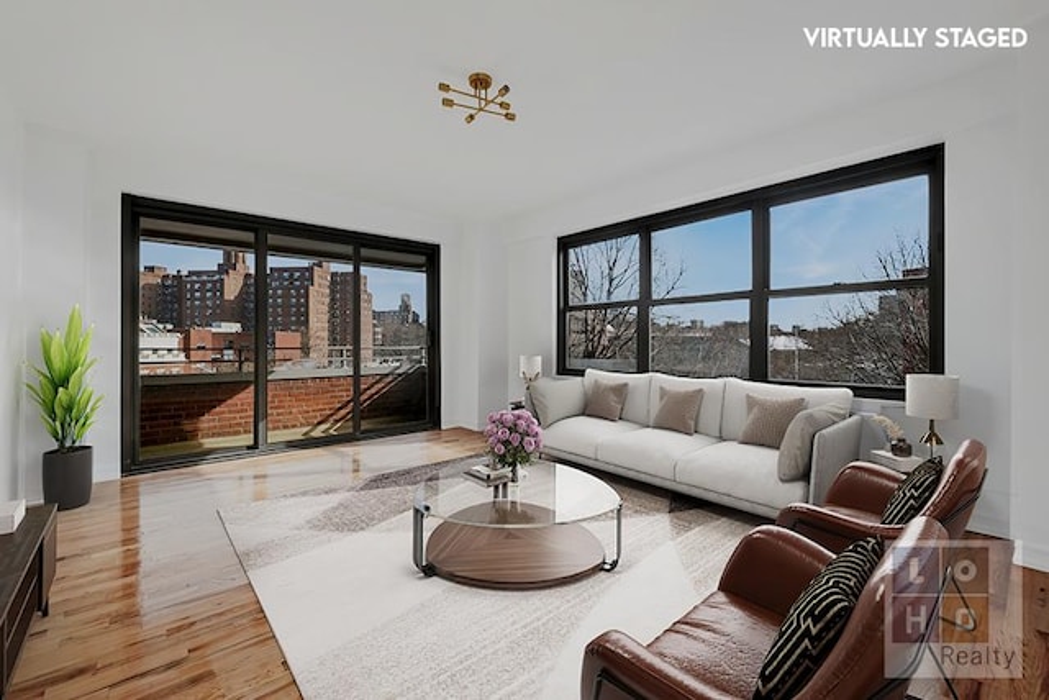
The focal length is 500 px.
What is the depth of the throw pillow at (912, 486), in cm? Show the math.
Endpoints: (940, 456), (889, 525)
True size ≈ 30.6 cm
Size in the image = √((940 - 889)² + (525 - 456)²) = 86 px
Depth = focal length · true size / size in the image = 500 · 30.6 / 86 = 177.9 cm
